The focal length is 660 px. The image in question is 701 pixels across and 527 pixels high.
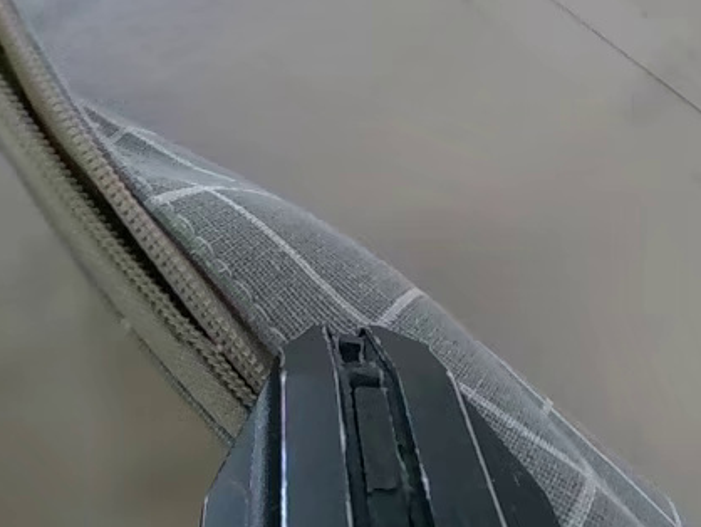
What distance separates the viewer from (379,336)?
0.302 ft

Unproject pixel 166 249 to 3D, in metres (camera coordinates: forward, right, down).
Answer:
(0.096, -0.027, -0.002)

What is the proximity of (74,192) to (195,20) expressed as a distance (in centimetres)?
19.2

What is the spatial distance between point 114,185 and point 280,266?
29 mm

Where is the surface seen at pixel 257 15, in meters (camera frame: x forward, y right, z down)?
(0.274, -0.039, -0.102)

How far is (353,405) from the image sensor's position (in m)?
0.07

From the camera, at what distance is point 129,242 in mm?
97

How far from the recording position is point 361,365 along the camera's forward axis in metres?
0.09

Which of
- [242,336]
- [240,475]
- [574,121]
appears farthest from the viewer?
[574,121]

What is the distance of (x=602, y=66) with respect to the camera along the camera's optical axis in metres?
0.29

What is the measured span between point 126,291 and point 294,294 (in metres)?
0.03

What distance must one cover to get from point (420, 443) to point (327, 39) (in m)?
0.23

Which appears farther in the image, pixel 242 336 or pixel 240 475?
pixel 242 336

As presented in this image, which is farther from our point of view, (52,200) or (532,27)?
(532,27)

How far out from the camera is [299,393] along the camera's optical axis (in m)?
0.07

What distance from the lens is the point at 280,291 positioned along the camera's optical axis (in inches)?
4.05

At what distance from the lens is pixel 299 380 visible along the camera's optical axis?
0.253 ft
